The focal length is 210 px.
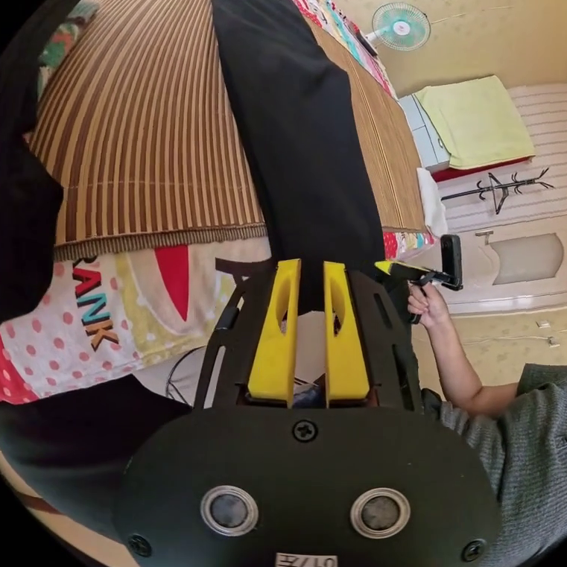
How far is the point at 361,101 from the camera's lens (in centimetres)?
56.5

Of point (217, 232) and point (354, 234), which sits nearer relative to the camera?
point (217, 232)

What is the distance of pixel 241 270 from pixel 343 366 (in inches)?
7.33

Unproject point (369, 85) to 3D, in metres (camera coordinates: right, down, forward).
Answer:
(0.384, -0.962, 0.673)

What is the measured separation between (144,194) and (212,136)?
11.3 centimetres

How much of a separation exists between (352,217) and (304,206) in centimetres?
12.6

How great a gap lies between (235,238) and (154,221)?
8.9 cm

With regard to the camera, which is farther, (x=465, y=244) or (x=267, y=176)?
(x=465, y=244)

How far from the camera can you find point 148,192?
167 millimetres

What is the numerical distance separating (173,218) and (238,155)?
0.390 feet

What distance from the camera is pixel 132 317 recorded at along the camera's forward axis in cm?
16.6

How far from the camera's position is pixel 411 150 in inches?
36.61

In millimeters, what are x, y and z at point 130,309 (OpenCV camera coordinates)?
(-138, 25, 164)

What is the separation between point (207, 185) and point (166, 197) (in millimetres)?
49

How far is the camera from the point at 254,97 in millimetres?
227

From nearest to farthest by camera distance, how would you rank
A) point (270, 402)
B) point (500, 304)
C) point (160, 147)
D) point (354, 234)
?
1. point (270, 402)
2. point (160, 147)
3. point (354, 234)
4. point (500, 304)

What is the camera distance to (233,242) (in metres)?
0.231

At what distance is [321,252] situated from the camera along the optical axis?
0.311 meters

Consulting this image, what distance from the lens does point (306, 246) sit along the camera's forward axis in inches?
11.50

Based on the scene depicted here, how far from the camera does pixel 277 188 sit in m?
0.258

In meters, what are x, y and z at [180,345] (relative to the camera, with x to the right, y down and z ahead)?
(-0.117, 0.070, 0.219)

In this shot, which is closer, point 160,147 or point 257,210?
point 160,147

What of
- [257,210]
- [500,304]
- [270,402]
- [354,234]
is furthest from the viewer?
[500,304]
